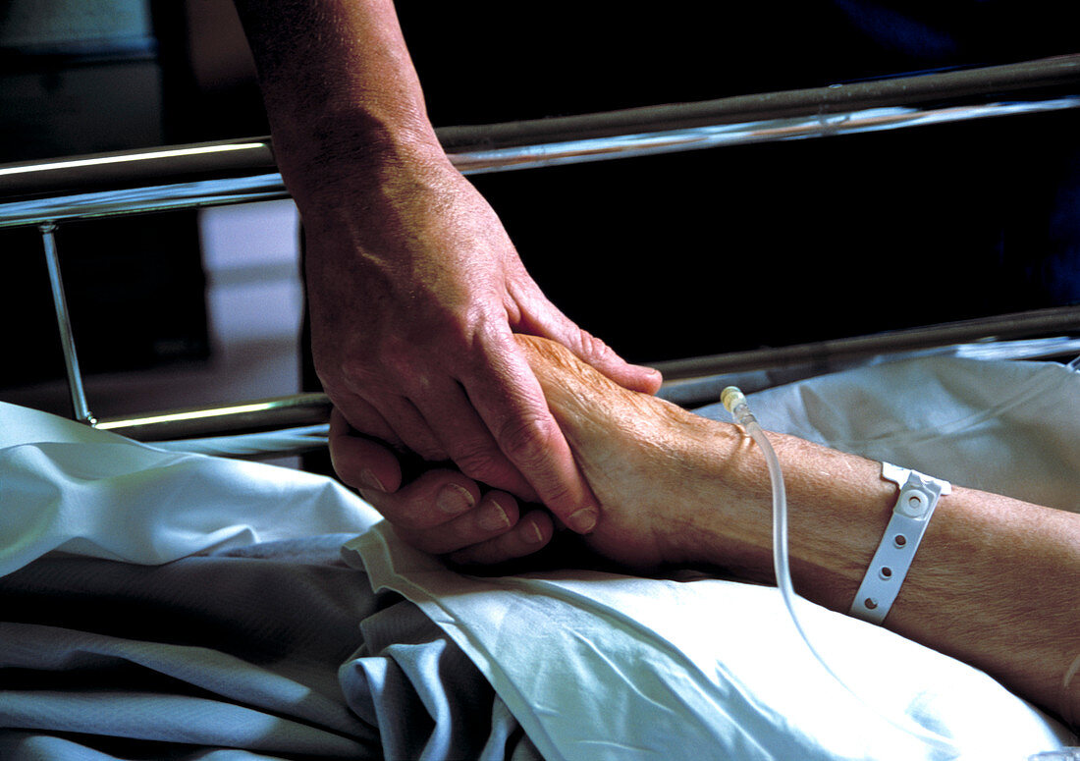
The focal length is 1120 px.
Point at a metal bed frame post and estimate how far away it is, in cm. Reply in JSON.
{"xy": [64, 326], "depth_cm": 60.1}
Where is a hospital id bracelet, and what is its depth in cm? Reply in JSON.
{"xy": [897, 540], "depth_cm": 53.2}
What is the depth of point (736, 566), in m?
0.565
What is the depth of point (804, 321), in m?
0.817
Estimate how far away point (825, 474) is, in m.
0.551
